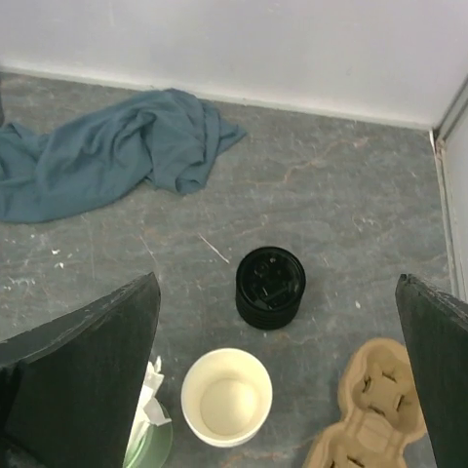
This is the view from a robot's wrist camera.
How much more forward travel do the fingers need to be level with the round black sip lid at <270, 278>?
22.7 cm.
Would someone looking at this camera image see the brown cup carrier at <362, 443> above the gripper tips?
No.
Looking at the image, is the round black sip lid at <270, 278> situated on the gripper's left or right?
Left.
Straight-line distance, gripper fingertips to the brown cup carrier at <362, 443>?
38.7 cm.
